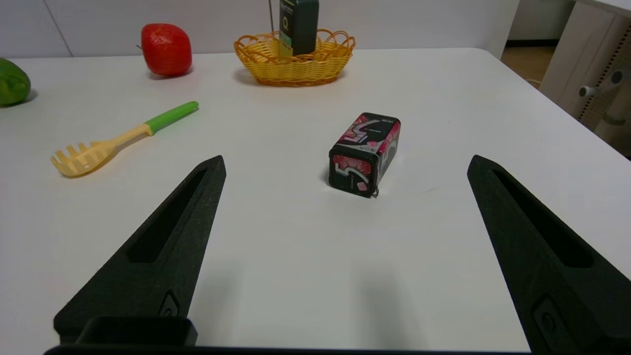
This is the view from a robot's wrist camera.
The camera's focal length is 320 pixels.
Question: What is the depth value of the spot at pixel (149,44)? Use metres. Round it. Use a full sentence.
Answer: By my estimate, the spot at pixel (149,44) is 0.48 m from the camera.

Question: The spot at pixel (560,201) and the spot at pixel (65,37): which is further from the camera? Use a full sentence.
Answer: Of the spot at pixel (560,201) and the spot at pixel (65,37), the one with the larger depth is the spot at pixel (65,37).

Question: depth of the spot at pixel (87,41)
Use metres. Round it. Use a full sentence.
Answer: Seen from the camera, the spot at pixel (87,41) lies at a depth of 0.61 m.

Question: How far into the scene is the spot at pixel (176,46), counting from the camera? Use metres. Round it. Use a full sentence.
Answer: The distance from the camera to the spot at pixel (176,46) is 0.50 m.

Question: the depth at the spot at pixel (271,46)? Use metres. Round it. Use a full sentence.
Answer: The spot at pixel (271,46) has a depth from the camera of 0.51 m.

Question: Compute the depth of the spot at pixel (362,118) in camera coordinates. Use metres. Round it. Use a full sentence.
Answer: The camera depth at the spot at pixel (362,118) is 0.29 m.

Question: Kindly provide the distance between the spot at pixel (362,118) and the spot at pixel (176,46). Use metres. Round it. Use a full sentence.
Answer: The distance separating the spot at pixel (362,118) and the spot at pixel (176,46) is roughly 0.36 m.

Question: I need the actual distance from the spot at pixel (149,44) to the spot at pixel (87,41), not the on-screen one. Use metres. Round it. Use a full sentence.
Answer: The segment joining the spot at pixel (149,44) and the spot at pixel (87,41) has a length of 0.24 m.

